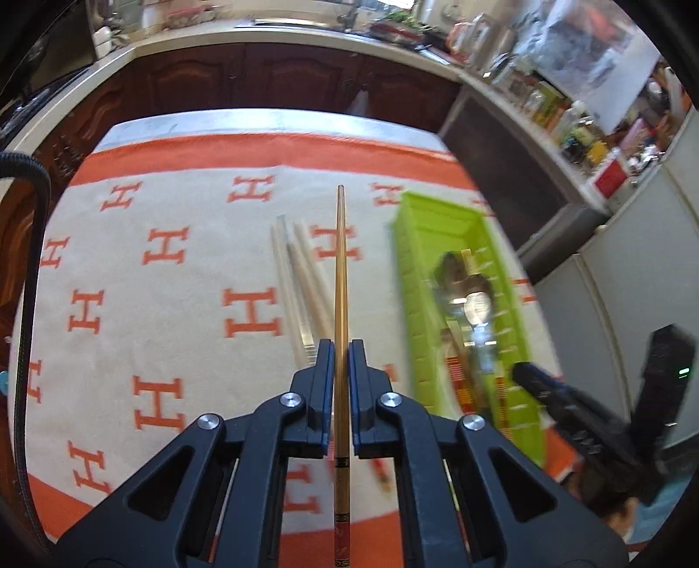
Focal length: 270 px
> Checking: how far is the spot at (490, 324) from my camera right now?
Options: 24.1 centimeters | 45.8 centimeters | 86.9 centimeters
24.1 centimeters
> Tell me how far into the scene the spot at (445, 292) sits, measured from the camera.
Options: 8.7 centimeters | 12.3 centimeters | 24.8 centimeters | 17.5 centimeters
24.8 centimeters
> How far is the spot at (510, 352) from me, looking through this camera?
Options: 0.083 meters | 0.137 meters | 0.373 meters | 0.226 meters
0.226 meters
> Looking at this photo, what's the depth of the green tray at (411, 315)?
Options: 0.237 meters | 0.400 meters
0.237 meters
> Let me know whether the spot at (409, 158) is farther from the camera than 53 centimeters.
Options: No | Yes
No
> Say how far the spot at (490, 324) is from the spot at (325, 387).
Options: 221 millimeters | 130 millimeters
221 millimeters
